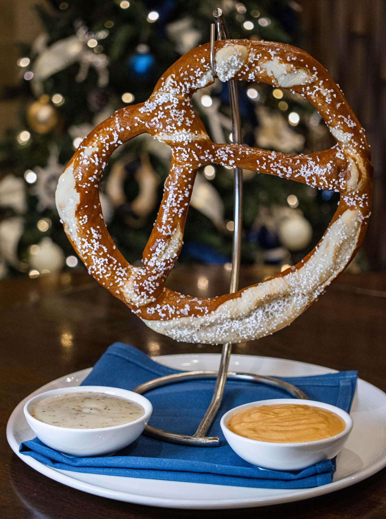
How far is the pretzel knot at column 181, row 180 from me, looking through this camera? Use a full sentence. The estimated depth of the pretzel knot at column 181, row 180 from the camera is 661 mm.
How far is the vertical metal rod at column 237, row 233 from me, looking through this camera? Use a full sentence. The estimated depth of the vertical metal rod at column 237, row 233 from the camera is 761 mm.
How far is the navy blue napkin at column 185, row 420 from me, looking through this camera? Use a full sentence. The estimated depth of the navy blue napkin at column 185, row 420 from the camera is 694 mm.
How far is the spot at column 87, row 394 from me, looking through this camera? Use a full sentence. The estimated depth of the spot at column 87, row 394 from the camera is 678 mm.
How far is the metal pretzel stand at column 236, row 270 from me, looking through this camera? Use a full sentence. The estimated depth of the metal pretzel stand at column 236, row 270 from the camera is 776 mm.
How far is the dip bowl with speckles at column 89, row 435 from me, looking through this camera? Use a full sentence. The estimated depth of the dip bowl with speckles at column 89, row 435 from the camera is 594 mm.
